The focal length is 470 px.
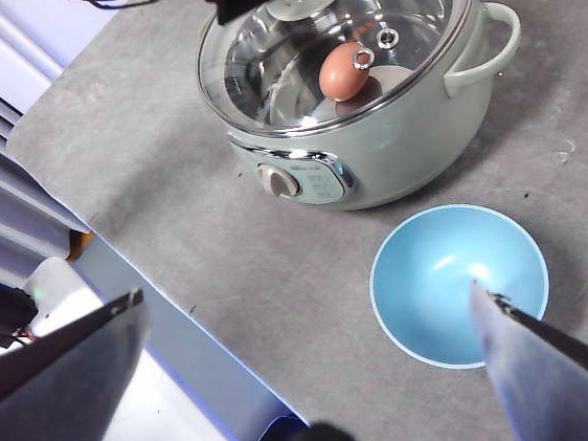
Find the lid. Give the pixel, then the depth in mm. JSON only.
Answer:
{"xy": [275, 78], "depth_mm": 496}

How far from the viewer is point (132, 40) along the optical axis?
782 mm

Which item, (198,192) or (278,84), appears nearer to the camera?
(278,84)

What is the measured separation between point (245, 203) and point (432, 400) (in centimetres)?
27.5

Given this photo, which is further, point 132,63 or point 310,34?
point 132,63

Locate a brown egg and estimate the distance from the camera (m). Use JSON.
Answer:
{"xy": [344, 71], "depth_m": 0.426}

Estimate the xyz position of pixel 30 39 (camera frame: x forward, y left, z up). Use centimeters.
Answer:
(133.9, 73.0, 50.4)

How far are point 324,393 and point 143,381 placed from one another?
19.3 centimetres

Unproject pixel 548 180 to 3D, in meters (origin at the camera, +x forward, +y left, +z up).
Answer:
(0.387, -0.213, 0.033)

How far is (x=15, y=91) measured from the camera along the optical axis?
1.392 m

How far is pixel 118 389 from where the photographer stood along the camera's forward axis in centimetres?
11.5

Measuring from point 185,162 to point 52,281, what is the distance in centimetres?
21.6

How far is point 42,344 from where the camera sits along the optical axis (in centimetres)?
9.7

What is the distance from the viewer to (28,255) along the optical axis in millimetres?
1629

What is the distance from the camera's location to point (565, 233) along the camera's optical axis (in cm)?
36.3

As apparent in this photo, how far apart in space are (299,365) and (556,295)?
0.690 feet

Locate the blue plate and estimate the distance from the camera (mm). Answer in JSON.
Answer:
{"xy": [410, 277], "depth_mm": 377}

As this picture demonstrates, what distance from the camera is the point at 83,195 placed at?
2.106 ft

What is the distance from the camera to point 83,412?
3.97 inches

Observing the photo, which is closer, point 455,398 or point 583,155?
point 455,398

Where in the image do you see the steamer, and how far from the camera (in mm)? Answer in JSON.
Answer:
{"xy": [389, 161], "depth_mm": 364}
